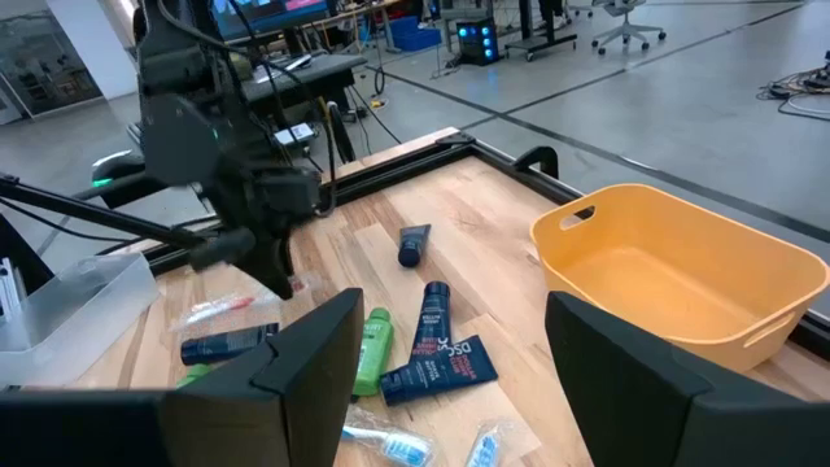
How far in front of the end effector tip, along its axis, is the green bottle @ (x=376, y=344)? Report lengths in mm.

254 mm in the pointing direction.

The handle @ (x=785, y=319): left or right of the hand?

Right, as far as I can tell.

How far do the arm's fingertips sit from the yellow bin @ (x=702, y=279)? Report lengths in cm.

Looks like 39.8 cm.

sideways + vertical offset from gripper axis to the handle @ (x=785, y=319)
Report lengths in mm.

The in-plane displacement from the gripper axis to the handle @ (x=785, y=319) amounts to 249 mm to the right and 103 mm down.

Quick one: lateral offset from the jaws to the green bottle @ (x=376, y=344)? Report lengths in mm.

Close to 50 mm to the left.

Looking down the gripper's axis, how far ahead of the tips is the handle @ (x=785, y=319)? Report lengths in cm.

Still 15.9 cm.

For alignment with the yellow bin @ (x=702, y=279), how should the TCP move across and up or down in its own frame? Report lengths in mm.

You'd move 265 mm to the right and 126 mm down.

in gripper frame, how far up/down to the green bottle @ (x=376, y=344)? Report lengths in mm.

The gripper should go 190 mm down.

